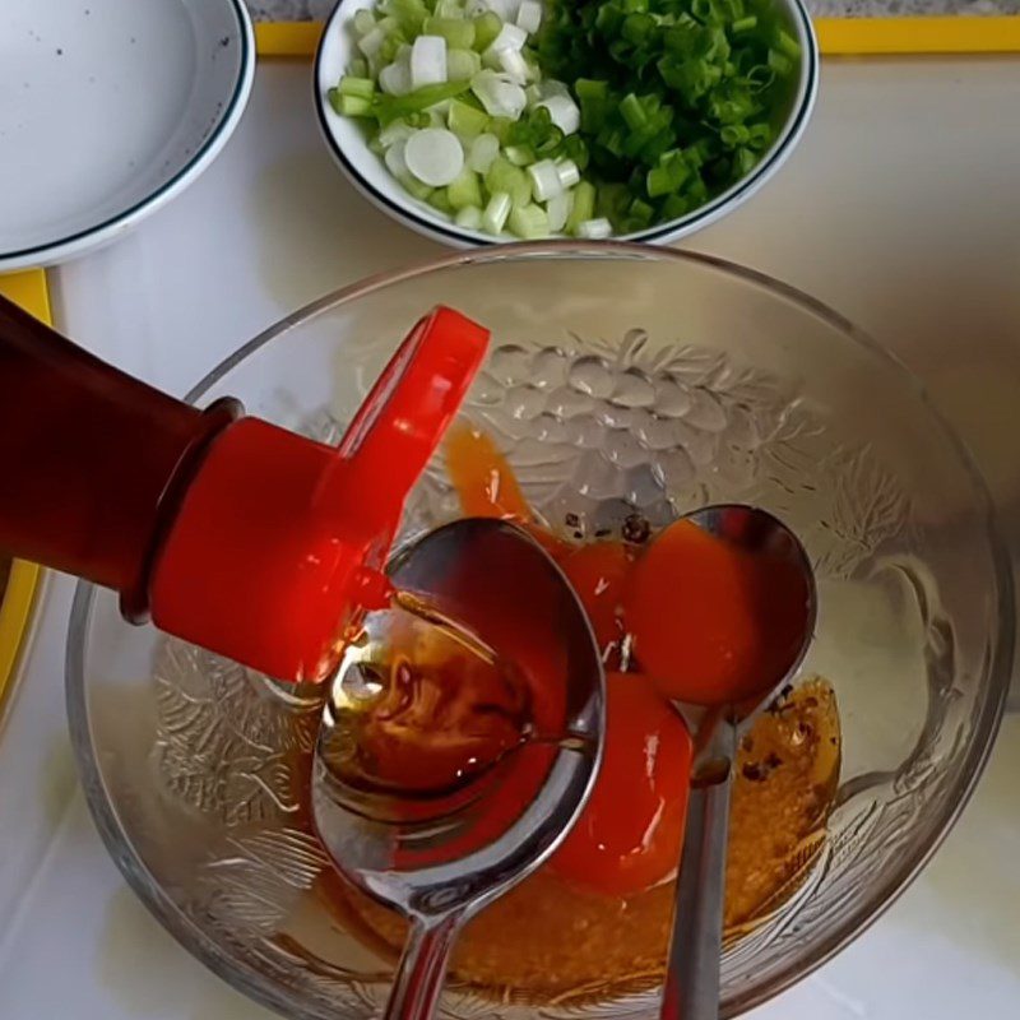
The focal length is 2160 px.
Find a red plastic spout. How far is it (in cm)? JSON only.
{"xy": [310, 515], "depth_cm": 29.6}
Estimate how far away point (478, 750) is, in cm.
36.9
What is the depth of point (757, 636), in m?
0.38
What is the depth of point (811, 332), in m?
0.40
